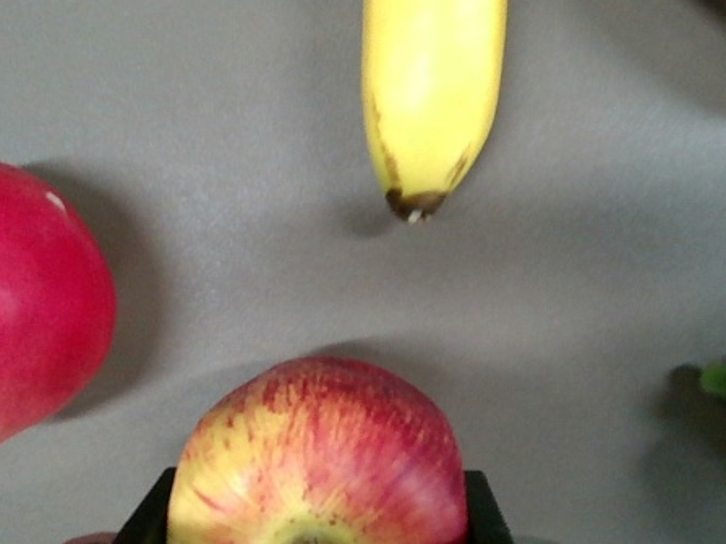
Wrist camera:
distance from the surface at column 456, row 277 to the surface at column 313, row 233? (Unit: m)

about 0.044 m

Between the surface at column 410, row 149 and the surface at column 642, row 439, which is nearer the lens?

the surface at column 410, row 149

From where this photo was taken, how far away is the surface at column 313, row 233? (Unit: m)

about 0.187 m

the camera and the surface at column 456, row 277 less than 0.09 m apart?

nope

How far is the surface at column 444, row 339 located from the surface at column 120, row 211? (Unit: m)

about 0.104 m

